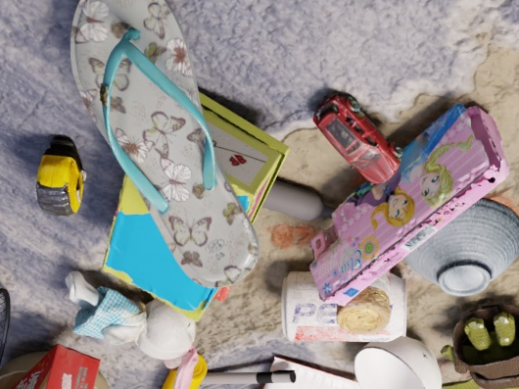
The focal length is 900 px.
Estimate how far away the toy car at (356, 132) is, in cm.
81.3
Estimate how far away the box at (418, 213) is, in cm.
84.4
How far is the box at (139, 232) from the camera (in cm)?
86.2
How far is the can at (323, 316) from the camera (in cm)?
100.6
